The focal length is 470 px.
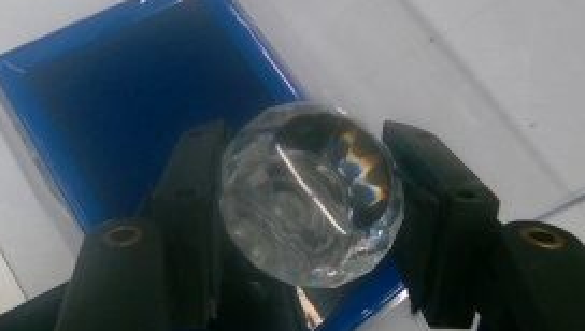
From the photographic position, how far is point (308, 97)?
6.39 inches

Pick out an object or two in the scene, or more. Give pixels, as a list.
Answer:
- clear faceted knob (310, 192)

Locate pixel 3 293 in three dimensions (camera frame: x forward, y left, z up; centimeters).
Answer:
(13.7, 8.7, -3.9)

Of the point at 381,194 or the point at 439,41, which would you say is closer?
the point at 381,194

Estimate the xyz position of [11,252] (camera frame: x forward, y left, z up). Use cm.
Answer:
(14.1, 8.7, -2.7)

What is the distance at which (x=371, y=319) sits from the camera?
0.14 m

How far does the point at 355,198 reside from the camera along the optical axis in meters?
0.09

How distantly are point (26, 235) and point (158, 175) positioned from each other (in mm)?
46

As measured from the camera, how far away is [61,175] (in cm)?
13.8

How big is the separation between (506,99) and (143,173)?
14.8 cm

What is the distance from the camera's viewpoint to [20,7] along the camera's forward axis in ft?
0.55

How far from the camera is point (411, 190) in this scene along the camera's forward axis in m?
0.09

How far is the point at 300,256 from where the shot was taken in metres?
0.08

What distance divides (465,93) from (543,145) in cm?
3.7

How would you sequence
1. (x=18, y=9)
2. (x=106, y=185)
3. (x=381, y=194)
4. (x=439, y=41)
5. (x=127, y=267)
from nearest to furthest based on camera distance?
(x=127, y=267), (x=381, y=194), (x=106, y=185), (x=18, y=9), (x=439, y=41)

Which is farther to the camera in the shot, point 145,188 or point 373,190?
point 145,188

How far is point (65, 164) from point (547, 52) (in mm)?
201

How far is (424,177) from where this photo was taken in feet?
0.28
